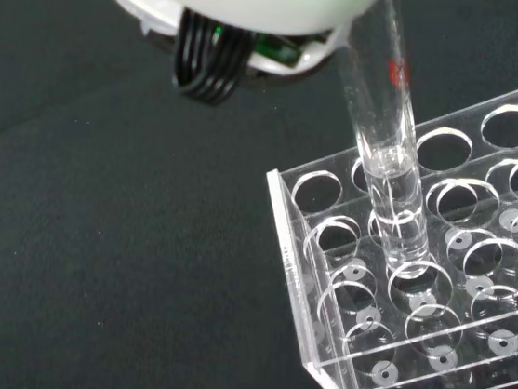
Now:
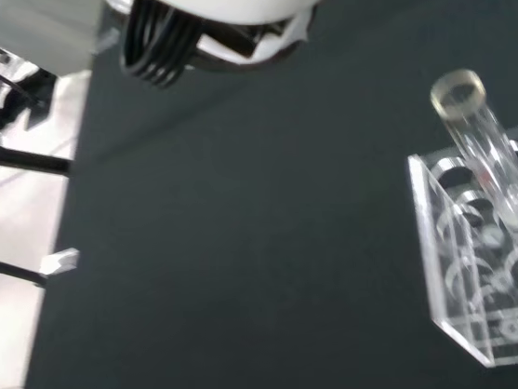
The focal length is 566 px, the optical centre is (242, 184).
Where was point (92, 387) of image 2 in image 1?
out of view
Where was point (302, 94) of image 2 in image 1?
[134, 106]
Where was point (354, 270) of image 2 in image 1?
[179, 294]
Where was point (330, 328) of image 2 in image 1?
[146, 366]
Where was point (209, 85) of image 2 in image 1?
[30, 95]
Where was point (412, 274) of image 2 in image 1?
[242, 295]
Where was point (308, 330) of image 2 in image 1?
[119, 370]
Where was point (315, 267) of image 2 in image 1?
[134, 294]
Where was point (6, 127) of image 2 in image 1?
out of view
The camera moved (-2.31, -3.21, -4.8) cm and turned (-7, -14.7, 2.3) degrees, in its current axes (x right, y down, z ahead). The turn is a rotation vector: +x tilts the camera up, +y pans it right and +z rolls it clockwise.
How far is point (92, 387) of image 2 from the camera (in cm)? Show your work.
Same point in image 1: out of view, so can't triangulate
Depth by eye ≈ 44.3 cm
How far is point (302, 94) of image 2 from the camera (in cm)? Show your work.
Same point in image 1: (134, 106)
Lens distortion: small
Without the rotation = (134, 106) rotated by (7, 14.7, -2.3) degrees = (275, 37)
Parallax in y = 37 - 94 = -57 px
Pixels from centre = 37 - 184 = -147 px
Depth = (focal length · move down - pixels from centre · move ahead) / parallax = (566 · (-3.21) - (-147) · (-4.8)) / (-57) = (-1816.86 - 705.6) / (-57) = -2522.46 / (-57) = 44.3 cm
